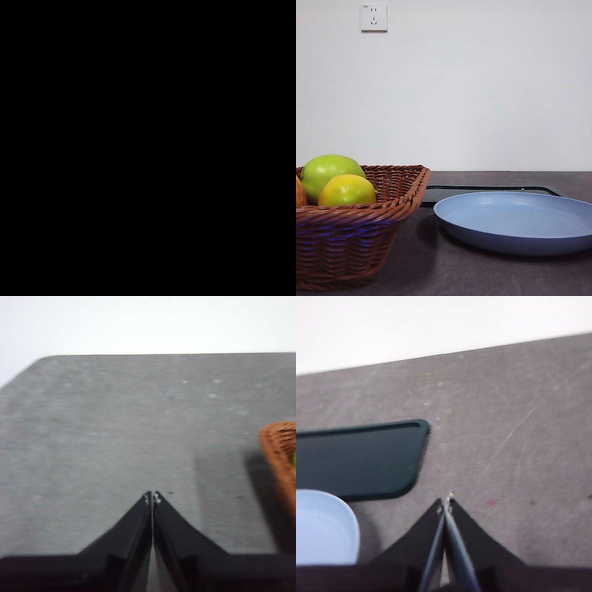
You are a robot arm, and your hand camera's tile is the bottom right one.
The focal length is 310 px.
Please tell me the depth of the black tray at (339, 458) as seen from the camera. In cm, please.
41.2

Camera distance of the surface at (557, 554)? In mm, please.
242

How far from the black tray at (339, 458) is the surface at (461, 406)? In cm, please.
20.4

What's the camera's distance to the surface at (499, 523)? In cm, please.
27.8

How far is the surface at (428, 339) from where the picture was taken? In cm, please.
74.3

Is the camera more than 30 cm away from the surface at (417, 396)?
Yes.

